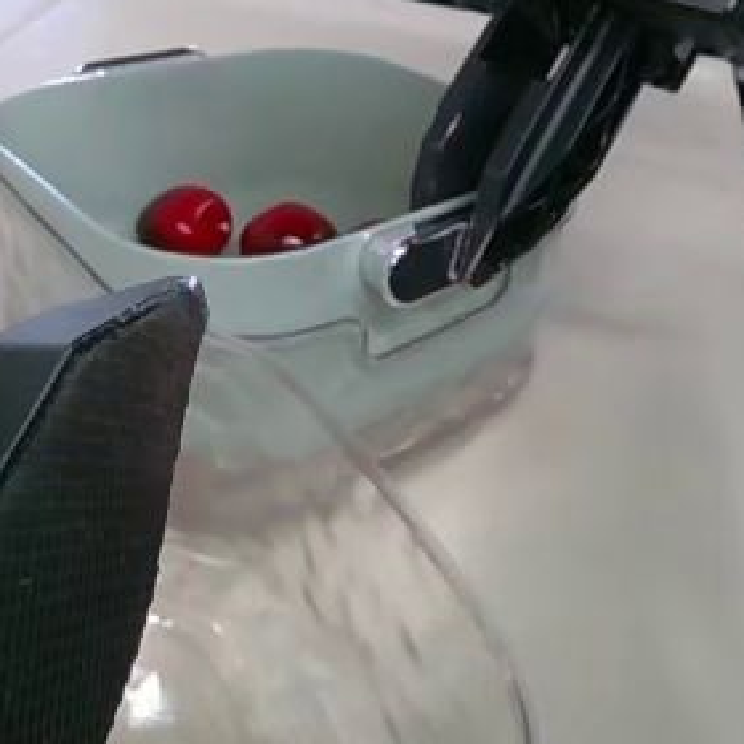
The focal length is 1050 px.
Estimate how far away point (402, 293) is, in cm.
25.8
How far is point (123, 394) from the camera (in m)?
0.081
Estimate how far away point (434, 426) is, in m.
0.324
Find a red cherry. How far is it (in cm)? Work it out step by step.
Pixel: (184, 221)
Opposite edges: (139, 220), (229, 220)
Size in pixels = 229 - 139 = 90 px
True size ≈ 2.8 cm
Depth = focal length * true size / size in pixels = 1050 * 2.8 / 90 = 32.7 cm
